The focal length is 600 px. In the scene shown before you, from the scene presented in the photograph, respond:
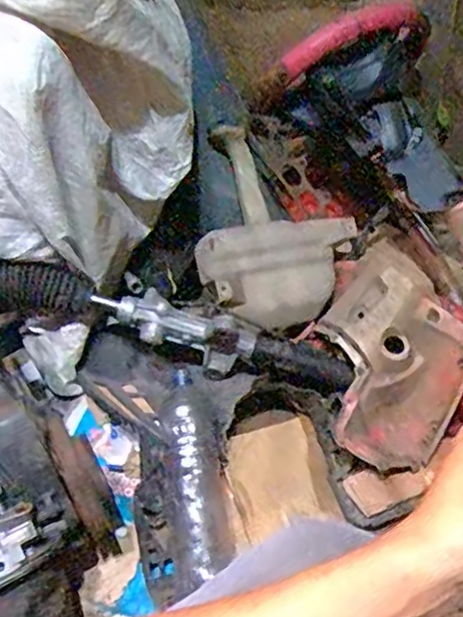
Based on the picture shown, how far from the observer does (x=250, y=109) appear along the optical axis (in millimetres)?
1085

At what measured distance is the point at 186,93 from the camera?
34.87 inches

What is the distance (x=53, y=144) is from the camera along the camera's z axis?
803 millimetres

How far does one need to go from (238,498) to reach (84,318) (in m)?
0.389

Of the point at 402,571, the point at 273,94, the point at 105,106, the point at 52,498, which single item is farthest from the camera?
the point at 273,94

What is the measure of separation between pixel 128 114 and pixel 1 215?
0.774ft

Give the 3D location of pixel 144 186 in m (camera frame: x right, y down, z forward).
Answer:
(-0.141, -0.198, 0.977)

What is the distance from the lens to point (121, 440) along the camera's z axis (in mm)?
981

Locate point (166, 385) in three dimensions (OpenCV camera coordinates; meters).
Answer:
(-0.117, 0.138, 1.083)

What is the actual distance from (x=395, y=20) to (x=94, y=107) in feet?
1.795

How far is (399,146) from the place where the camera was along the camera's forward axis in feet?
3.612

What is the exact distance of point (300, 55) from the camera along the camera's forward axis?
3.343 ft

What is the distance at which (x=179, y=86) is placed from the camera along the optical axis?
0.860m

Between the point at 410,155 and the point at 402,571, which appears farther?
the point at 410,155

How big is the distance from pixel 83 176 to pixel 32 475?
0.415 m

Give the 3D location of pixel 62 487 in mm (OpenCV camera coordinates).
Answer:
(-201, 213, 715)

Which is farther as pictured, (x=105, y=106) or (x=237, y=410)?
(x=237, y=410)

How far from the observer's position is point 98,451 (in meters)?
0.979

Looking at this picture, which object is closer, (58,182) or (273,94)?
(58,182)

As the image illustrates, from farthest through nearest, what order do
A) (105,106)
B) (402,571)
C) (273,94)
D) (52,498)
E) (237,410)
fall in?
(273,94) > (237,410) > (105,106) > (52,498) > (402,571)

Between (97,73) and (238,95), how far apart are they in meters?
0.341

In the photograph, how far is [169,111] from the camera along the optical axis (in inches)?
35.28

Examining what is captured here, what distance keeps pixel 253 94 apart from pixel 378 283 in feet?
1.329
